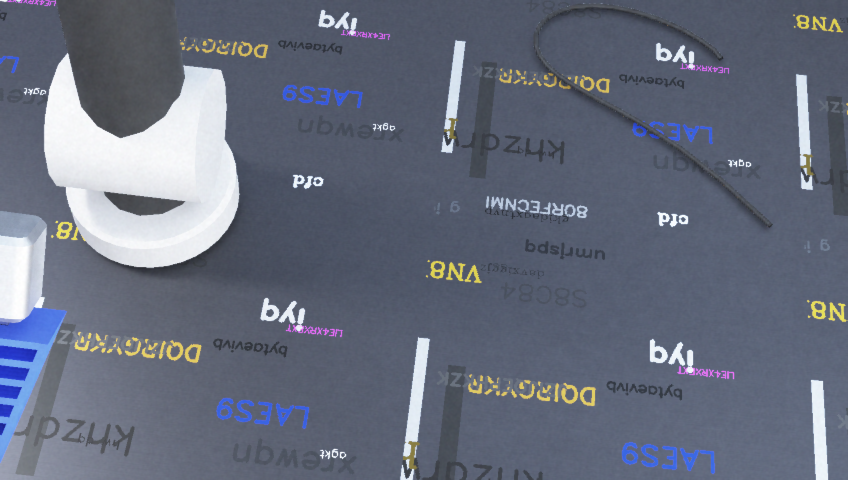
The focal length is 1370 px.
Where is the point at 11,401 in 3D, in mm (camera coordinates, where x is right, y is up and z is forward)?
(-174, -68, 578)

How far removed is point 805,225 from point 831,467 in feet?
0.691

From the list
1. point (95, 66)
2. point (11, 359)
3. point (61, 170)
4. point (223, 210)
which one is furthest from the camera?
point (223, 210)

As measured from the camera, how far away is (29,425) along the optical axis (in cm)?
99.9

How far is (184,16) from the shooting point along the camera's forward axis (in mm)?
1213

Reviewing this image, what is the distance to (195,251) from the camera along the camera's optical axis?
1.070m

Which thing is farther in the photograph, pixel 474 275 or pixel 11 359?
pixel 474 275

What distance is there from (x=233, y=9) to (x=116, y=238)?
0.902 feet

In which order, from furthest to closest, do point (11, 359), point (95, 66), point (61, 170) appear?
point (61, 170) > point (95, 66) > point (11, 359)

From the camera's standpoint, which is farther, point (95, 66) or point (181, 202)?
point (181, 202)

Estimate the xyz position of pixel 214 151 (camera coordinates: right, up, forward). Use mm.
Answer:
(-159, 67, 1042)

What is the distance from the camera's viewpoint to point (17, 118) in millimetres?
1148

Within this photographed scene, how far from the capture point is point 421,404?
39.98 inches

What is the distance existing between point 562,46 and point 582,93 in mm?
55

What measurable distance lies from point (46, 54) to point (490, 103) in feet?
1.266

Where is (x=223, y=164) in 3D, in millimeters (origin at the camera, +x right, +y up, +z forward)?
(-159, 60, 1085)

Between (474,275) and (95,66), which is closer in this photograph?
(95,66)

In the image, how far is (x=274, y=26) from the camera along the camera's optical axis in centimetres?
120.9

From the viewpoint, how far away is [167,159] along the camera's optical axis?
98.0cm

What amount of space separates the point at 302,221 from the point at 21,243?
54.8cm

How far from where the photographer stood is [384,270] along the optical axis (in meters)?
1.077

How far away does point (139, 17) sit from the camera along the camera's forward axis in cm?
89.7

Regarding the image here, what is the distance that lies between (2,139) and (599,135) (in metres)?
0.497
